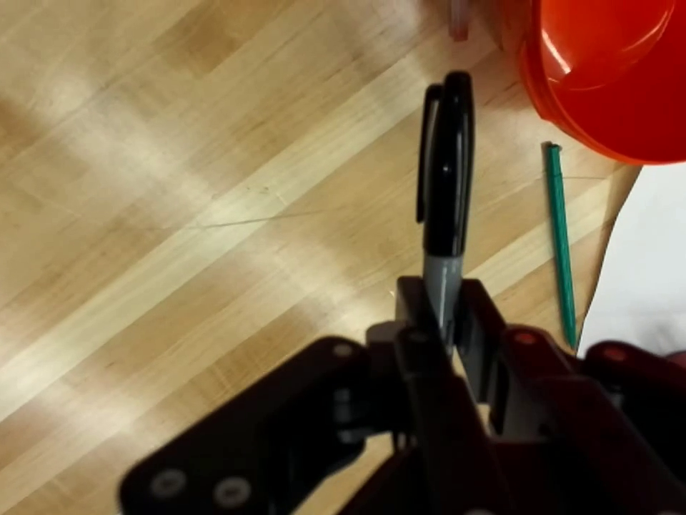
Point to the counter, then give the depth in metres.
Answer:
(106, 215), 0.288 metres

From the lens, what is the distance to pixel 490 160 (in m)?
0.304

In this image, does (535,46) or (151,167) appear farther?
(151,167)

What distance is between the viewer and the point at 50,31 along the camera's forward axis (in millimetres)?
248

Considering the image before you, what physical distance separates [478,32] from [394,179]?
8.8cm

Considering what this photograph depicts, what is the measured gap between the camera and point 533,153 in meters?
0.305

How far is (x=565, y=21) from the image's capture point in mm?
271

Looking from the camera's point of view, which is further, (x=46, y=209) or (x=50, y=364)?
(x=50, y=364)

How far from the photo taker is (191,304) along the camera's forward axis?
0.318 m

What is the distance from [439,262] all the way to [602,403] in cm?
6.6

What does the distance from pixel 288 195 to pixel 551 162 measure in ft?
0.501

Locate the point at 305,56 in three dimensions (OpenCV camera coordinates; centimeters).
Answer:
(-1.9, -10.2, 26.8)

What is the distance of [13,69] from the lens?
0.253 m

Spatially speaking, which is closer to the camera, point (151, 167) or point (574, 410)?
point (574, 410)

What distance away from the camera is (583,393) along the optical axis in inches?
3.85

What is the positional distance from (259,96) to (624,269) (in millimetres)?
253

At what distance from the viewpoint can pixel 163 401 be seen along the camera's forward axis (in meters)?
0.345

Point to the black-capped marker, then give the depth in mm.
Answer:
(449,171), 146 mm

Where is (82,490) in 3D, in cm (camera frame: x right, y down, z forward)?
(-18.1, 16.2, 36.8)
